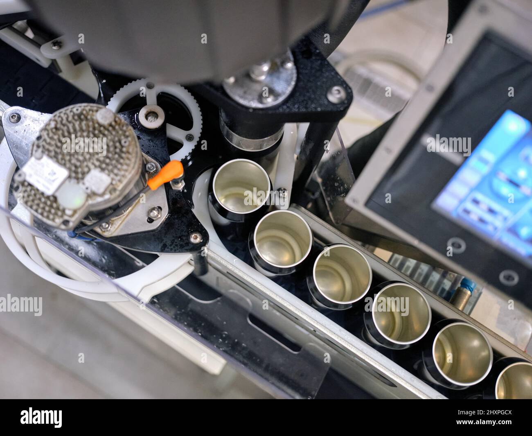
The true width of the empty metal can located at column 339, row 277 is 65 millimetres.
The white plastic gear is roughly 80 millimetres across.
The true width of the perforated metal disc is 98 millimetres.
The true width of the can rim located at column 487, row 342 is 56 millimetres.
